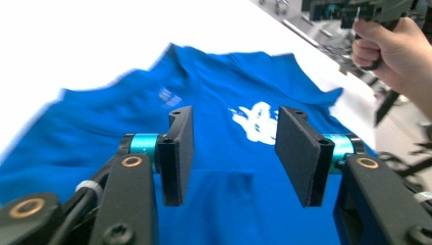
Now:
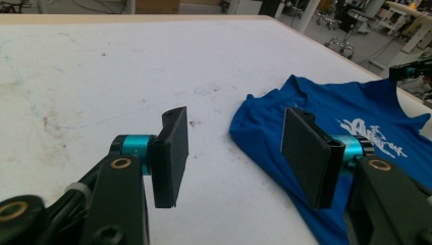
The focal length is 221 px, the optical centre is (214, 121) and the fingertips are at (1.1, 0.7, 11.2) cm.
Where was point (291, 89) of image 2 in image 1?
[170, 64]
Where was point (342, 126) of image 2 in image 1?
[236, 117]
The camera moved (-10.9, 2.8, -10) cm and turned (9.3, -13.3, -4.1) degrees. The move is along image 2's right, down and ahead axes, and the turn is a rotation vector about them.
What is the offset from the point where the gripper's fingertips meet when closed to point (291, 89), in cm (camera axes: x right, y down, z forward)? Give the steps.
Same point in image 1: (170, 64)
Lens distortion: small
Without the rotation = (170, 64) rotated by (-9.3, 13.3, 4.1) degrees = (225, 101)
Disparity in x = 225 - 291 = -66 px
Pixels from centre = 225 - 214 = 11 px
Depth = (focal length * move right - pixels from centre * move ahead) / disparity = (221 * (-10.9) - 11 * (-10)) / (-66) = (-2408.9 - (-110)) / (-66) = -2298.9 / (-66) = 34.8 cm
Right of the camera = (x - centre x) * depth / focal length = (291 - 214) * 34.8 / 221 = 12.1 cm
Down from the camera = (y - centre y) * depth / focal length = (89 - 121) * 34.8 / 221 = -5.0 cm
From the fingertips = (right, down, depth) - fingertips = (12.1, -5.0, 34.8) - (1.1, 0.7, 11.2) = (11.0, -5.7, 23.6) cm
Between the fingers? no
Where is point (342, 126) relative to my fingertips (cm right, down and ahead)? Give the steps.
Same point in image 1: (236, 117)
Lens distortion: small
Without the rotation = (236, 117) rotated by (-9.3, 13.3, 4.1) degrees = (290, 158)
Disparity in x = 290 - 342 = -52 px
Pixels from centre = 290 - 214 = 76 px
Depth = (focal length * move right - pixels from centre * move ahead) / disparity = (221 * (-10.9) - 76 * (-10)) / (-52) = (-2408.9 - (-760)) / (-52) = -1648.9 / (-52) = 31.7 cm
Right of the camera ≈ 18.5 cm
Down from the camera ≈ 0.6 cm
From the fingertips = (right, down, depth) - fingertips = (18.5, 0.6, 31.7) - (1.1, 0.7, 11.2) = (17.4, -0.1, 20.5) cm
Between the fingers? no
